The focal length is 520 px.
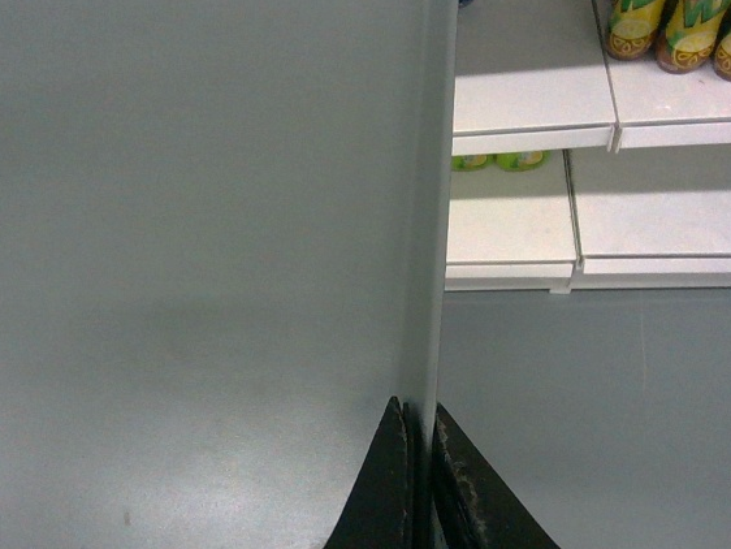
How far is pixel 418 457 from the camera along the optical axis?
87mm

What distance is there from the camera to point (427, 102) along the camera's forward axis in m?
0.137

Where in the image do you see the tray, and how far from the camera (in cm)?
(172, 264), 13.0 cm

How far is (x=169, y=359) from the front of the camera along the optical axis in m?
0.119

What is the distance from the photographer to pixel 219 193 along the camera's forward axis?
0.137 m

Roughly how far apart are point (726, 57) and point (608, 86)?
0.145 metres

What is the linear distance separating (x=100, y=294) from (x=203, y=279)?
0.027 m

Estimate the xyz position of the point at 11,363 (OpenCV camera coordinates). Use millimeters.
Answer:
(-86, 22, 125)

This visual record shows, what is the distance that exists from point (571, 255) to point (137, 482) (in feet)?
2.968

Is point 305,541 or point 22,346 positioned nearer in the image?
point 305,541

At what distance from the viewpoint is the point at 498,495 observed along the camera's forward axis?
7.2 cm

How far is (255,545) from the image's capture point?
0.099 m

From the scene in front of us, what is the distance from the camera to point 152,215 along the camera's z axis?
0.137m

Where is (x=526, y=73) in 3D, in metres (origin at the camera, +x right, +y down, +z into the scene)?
(0.243, -0.304, 0.804)

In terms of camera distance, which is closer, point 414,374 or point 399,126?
point 414,374

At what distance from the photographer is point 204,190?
0.454ft

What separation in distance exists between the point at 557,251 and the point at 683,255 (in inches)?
7.88

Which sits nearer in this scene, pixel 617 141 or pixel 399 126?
pixel 399 126
